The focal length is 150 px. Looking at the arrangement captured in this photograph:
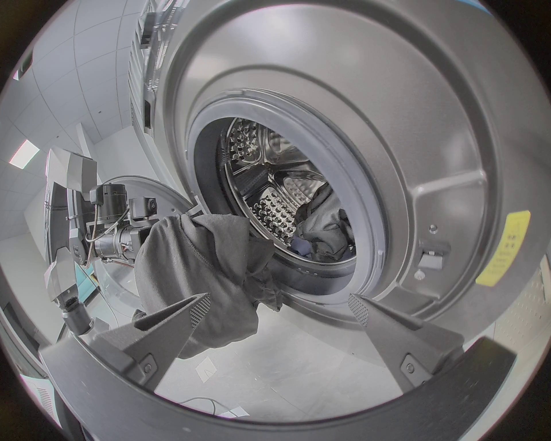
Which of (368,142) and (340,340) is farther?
(340,340)

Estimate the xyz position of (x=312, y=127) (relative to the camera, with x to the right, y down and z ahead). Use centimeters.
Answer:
(2.2, -5.4, 7.7)

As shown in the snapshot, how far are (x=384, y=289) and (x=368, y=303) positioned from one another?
5.4cm

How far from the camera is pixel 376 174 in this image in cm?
7.1

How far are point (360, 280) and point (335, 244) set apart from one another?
0.160 meters

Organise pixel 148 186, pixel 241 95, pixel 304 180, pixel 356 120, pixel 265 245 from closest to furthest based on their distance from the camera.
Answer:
pixel 356 120, pixel 241 95, pixel 265 245, pixel 148 186, pixel 304 180

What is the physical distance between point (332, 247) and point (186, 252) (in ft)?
0.829

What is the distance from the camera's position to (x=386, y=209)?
0.249ft

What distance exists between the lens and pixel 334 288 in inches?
8.38

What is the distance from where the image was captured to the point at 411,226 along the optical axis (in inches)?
2.79

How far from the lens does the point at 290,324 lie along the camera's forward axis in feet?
1.614

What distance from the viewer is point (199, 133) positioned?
15.3 centimetres

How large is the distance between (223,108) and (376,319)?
0.623 ft

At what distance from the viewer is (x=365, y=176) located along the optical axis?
0.243ft

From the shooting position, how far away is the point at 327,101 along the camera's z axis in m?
0.065

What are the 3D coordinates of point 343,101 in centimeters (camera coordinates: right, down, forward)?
(3.5, -6.2, 6.0)

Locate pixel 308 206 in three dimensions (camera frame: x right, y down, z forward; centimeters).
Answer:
(8.6, -3.6, 38.4)

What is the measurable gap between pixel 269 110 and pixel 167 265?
0.170 meters

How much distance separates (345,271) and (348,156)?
20.7 centimetres

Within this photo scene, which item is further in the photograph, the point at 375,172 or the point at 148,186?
the point at 148,186

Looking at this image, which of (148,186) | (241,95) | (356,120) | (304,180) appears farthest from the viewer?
(304,180)

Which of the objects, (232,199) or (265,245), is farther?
(232,199)

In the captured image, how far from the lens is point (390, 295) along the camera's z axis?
0.353 ft
